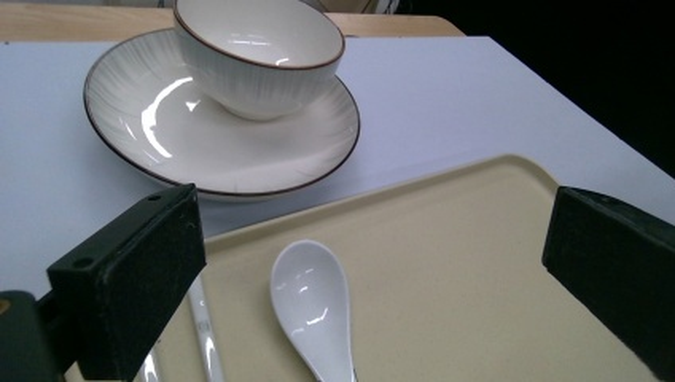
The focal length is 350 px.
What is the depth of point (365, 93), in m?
0.35
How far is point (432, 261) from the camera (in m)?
0.24
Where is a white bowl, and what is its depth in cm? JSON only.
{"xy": [261, 45], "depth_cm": 27.9}
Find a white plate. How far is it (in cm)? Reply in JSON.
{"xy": [247, 159], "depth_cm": 24.1}
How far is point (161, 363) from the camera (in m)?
0.15
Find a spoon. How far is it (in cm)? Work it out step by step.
Position in the image: (308, 284)
Edge pixels: (277, 315), (349, 309)
Apparent size = √((349 − 277)² + (315 − 309)²) = 72 px
True size ≈ 3.9 cm
Depth = focal length × true size ÷ apparent size = 350 × 3.9 ÷ 72 = 19.0 cm
